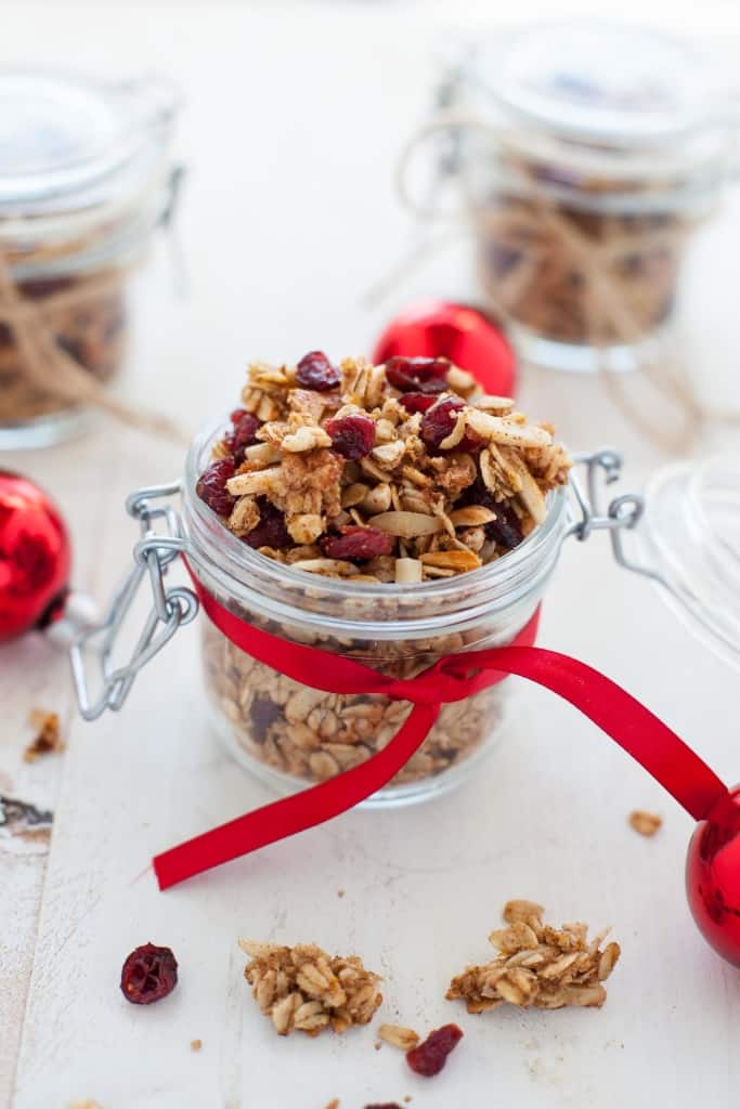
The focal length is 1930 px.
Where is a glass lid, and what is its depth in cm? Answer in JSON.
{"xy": [601, 82], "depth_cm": 59.5}
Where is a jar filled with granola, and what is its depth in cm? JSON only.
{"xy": [366, 555], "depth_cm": 41.5}
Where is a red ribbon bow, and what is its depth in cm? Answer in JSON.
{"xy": [419, 726], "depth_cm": 42.6}
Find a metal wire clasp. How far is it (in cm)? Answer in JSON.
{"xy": [124, 599], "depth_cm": 46.9}
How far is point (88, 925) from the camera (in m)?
0.430
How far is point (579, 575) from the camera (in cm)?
53.5
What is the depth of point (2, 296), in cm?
52.5
